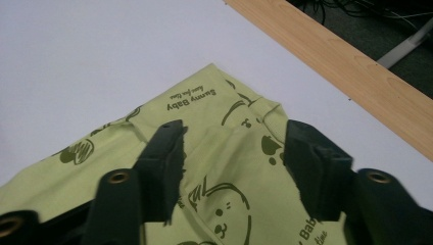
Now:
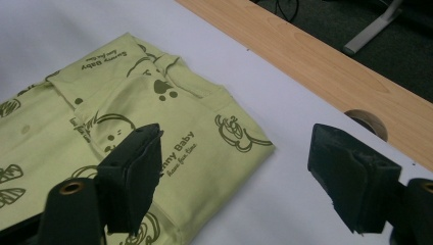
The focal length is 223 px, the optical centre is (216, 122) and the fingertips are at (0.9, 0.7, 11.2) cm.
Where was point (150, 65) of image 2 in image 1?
[249, 113]
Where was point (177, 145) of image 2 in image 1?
[302, 230]
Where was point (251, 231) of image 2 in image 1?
out of view
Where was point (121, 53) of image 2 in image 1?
[209, 91]
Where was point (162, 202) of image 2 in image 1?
out of view
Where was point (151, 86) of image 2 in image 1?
[258, 144]
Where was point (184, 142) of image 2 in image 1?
[310, 227]
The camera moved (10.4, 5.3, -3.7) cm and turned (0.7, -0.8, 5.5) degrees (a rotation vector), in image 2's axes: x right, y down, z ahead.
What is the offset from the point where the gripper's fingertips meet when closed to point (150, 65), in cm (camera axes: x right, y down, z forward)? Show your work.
Same point in image 1: (249, 113)
Lens distortion: small
With the camera's turn undone = (249, 113) rotated by (-0.7, 0.8, -5.5) degrees = (251, 112)
Parallax in x = 251 − 150 = 101 px
Pixels from centre = 251 − 216 = 35 px
Depth = (focal length × move right − pixels from centre × move ahead) ÷ parallax = (223 × 10.4 − 35 × (-3.7)) ÷ 101 = (2319.2 − (-129.5)) ÷ 101 = 2448.7 ÷ 101 = 24.2 cm
Right of the camera = (x − centre x) × depth ÷ focal length = (150 − 216) × 24.2 ÷ 223 = -7.2 cm
Down from the camera = (y − centre y) × depth ÷ focal length = (65 − 122) × 24.2 ÷ 223 = -6.2 cm
Offset = (right, down, depth) − fingertips = (-7.2, -6.2, 24.2) − (0.9, 0.7, 11.2) = (-8.1, -6.9, 13.0) cm
Between the fingers? no
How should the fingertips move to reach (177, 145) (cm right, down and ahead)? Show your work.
Same point in image 1: (302, 230)
Lens distortion: small
With the camera's turn undone = (302, 230) rotated by (-0.7, 0.8, -5.5) degrees = (316, 225)
Parallax in x = 316 − 177 = 139 px
Pixels from centre = 316 − 216 = 100 px
Depth = (focal length × move right − pixels from centre × move ahead) ÷ parallax = (223 × 10.4 − 100 × (-3.7)) ÷ 139 = (2319.2 − (-370)) ÷ 139 = 2689.2 ÷ 139 = 19.3 cm
Right of the camera = (x − centre x) × depth ÷ focal length = (177 − 216) × 19.3 ÷ 223 = -3.4 cm
Down from the camera = (y − centre y) × depth ÷ focal length = (145 − 122) × 19.3 ÷ 223 = 2.0 cm
Offset = (right, down, depth) − fingertips = (-3.4, 2.0, 19.3) − (0.9, 0.7, 11.2) = (-4.3, 1.3, 8.1) cm
Between the fingers? no
